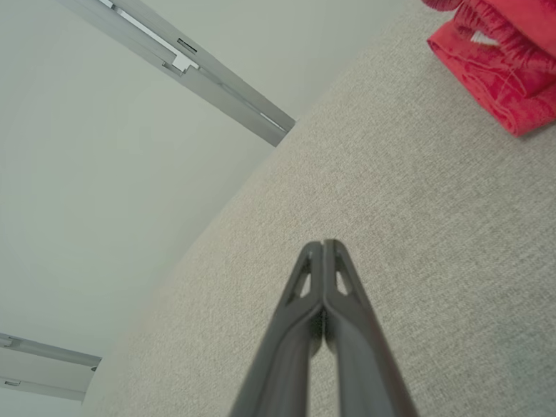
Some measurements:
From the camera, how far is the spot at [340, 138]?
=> 28.5cm
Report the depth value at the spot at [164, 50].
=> 62.2cm
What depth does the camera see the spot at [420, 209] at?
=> 18.5cm
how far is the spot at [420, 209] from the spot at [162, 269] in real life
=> 84.2cm
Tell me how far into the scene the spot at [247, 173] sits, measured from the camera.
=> 77.3cm
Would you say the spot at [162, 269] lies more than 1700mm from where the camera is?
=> No
